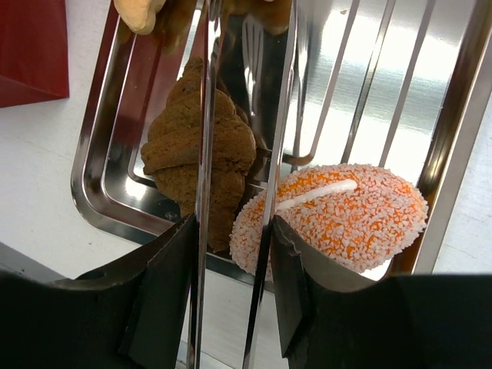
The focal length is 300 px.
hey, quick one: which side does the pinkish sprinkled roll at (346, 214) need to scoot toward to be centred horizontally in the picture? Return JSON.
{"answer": "left"}
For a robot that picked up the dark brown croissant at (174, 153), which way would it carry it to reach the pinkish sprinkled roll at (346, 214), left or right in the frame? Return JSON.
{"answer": "right"}
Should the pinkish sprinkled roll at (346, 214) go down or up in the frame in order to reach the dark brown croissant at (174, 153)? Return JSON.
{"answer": "up"}
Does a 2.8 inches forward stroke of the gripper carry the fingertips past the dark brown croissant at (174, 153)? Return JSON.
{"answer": true}
